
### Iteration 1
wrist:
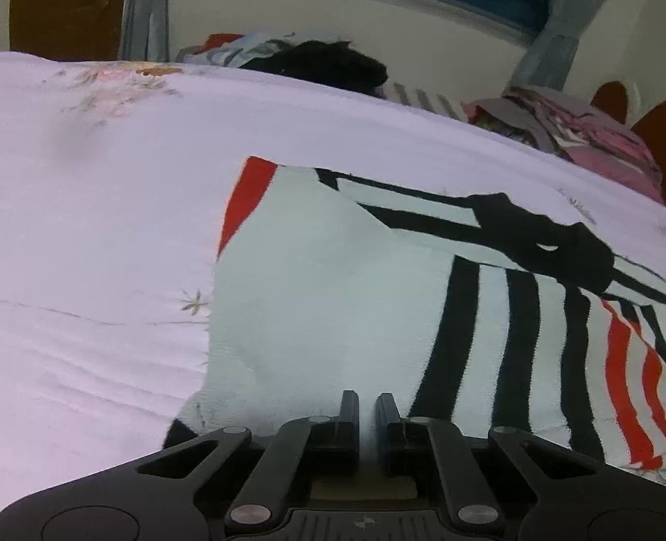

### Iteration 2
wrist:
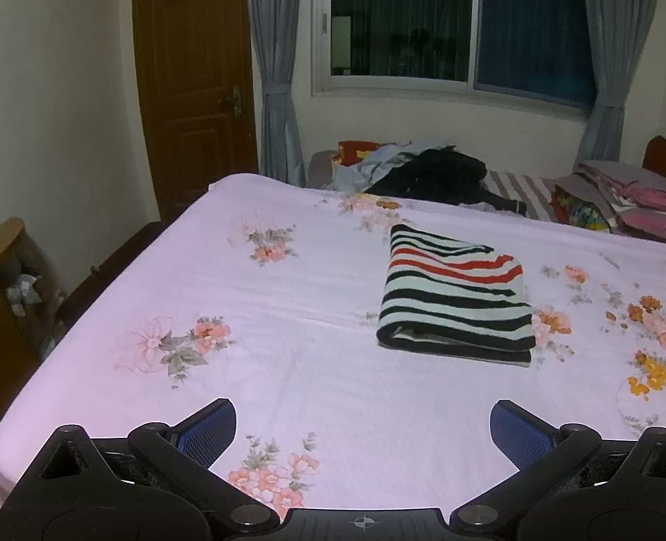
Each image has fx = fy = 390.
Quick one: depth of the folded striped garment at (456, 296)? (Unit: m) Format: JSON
{"estimate_m": 0.531}
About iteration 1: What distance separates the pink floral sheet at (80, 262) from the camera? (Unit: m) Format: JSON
{"estimate_m": 0.182}
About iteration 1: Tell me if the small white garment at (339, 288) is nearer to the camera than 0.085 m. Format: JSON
{"estimate": false}
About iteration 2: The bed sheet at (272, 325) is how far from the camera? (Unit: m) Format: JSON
{"estimate_m": 0.543}
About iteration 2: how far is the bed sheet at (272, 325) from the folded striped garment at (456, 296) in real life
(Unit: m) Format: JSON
{"estimate_m": 0.265}
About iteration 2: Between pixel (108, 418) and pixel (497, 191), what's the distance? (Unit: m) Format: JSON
{"estimate_m": 1.809}
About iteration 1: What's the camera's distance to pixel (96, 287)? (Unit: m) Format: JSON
{"estimate_m": 0.175}
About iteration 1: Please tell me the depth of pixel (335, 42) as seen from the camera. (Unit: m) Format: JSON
{"estimate_m": 1.212}
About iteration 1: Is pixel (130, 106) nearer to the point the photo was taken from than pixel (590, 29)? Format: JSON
{"estimate": true}
